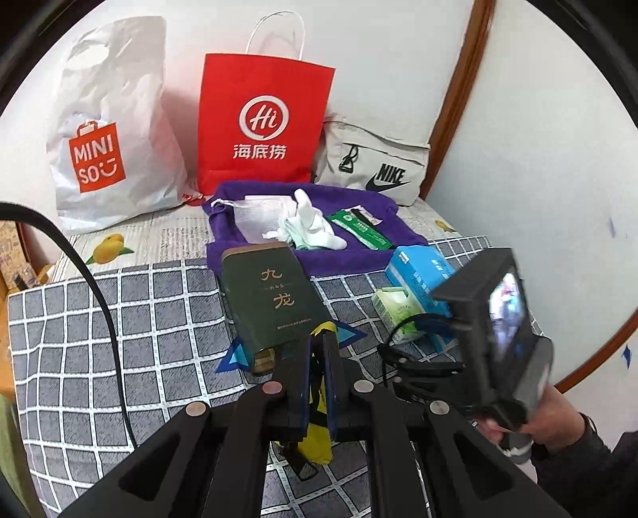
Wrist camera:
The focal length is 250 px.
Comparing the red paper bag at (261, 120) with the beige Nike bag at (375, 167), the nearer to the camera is the red paper bag.
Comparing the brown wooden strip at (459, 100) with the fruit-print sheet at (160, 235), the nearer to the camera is the fruit-print sheet.
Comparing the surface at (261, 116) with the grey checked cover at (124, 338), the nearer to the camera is the grey checked cover at (124, 338).
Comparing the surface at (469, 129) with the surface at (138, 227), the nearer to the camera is the surface at (138, 227).
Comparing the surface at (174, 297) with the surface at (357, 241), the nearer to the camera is the surface at (174, 297).
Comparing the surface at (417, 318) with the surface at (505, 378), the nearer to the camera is the surface at (505, 378).
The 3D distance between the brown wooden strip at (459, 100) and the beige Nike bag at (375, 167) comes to 49 cm.
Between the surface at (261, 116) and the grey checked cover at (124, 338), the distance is 39 cm.
